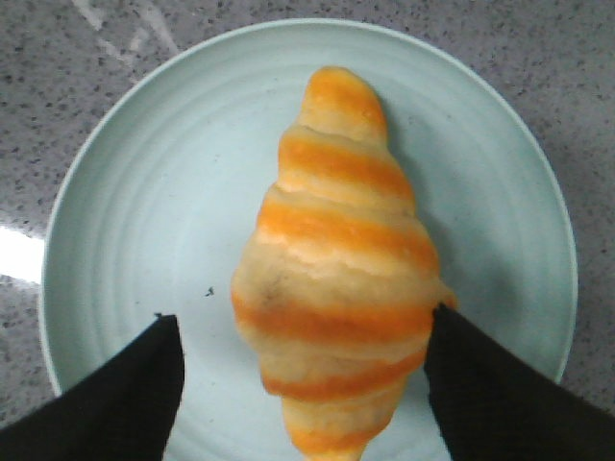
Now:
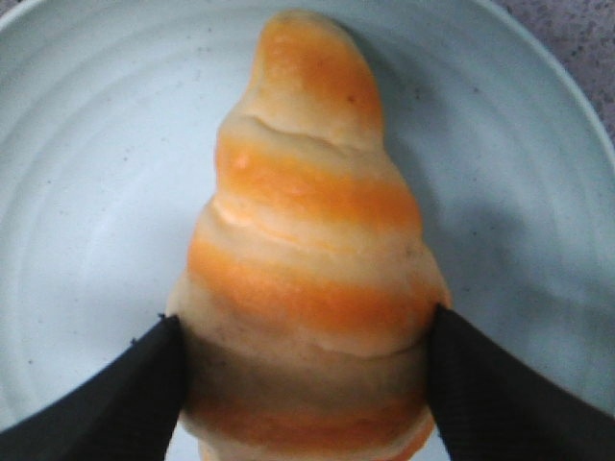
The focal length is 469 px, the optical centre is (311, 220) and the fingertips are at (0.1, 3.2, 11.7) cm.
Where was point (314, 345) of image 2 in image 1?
[342, 262]
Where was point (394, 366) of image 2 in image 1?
[395, 281]
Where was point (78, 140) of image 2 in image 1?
[187, 147]
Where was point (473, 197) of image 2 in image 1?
[456, 201]
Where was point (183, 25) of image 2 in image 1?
[259, 76]
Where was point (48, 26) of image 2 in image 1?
[182, 72]
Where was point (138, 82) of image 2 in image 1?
[228, 111]
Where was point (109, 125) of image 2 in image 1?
[207, 138]
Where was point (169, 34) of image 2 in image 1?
[251, 81]
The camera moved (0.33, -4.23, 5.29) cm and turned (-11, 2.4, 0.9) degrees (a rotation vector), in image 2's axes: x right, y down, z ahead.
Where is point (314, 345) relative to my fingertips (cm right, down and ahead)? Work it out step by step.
Same point in image 1: (342, 262)
Lens distortion: small
Corrected for the turn = (342, 262) rotated by (11, -2.4, -0.9) degrees = (322, 171)
Disparity in y = 171 − 345 = -174 px
Pixels from centre = 171 − 220 = -49 px
Depth = (focal length × move down − pixels from centre × move ahead) / disparity = (469 × (-4.23) − (-49) × 5.29) / (-174) = (-1983.87 − (-259.21)) / (-174) = -1724.66 / (-174) = 9.9 cm
Right of the camera = (x − centre x) × depth / focal length = (314 − 311) × 9.9 / 469 = 0.1 cm
Down from the camera = (y − centre y) × depth / focal length = (345 − 220) × 9.9 / 469 = 2.6 cm
From the fingertips = (right, down, depth) − fingertips = (0.1, 2.6, 9.9) − (0.1, 3.2, 11.7) = (0.0, -0.6, -1.8) cm
Would closing now pinch that exact spot? maybe
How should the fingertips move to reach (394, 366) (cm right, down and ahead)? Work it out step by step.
Same point in image 1: (395, 281)
Lens distortion: small
Corrected for the turn = (395, 281) rotated by (11, -2.4, -0.9) degrees = (375, 189)
Disparity in y = 189 − 366 = -177 px
Pixels from centre = 189 − 220 = -31 px
Depth = (focal length × move down − pixels from centre × move ahead) / disparity = (469 × (-4.23) − (-31) × 5.29) / (-177) = (-1983.87 − (-163.99)) / (-177) = -1819.88 / (-177) = 10.3 cm
Right of the camera = (x − centre x) × depth / focal length = (394 − 311) × 10.3 / 469 = 1.8 cm
Down from the camera = (y − centre y) × depth / focal length = (366 − 220) × 10.3 / 469 = 3.2 cm
From the fingertips = (right, down, depth) − fingertips = (1.8, 3.2, 10.3) − (0.1, 3.2, 11.7) = (1.7, 0.0, -1.4) cm
Would closing now pinch that exact spot? yes
